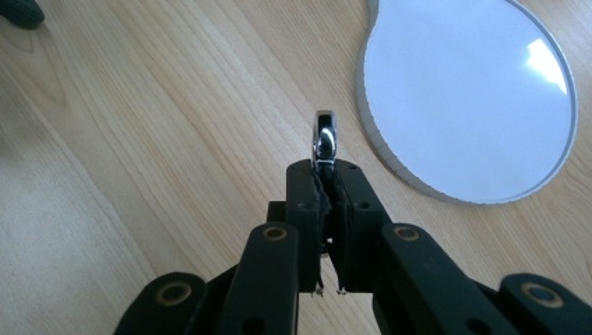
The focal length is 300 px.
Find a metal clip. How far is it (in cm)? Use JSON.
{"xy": [326, 123], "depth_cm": 9.8}
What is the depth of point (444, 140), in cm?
20.7
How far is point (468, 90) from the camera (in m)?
0.22
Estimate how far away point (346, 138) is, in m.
0.21
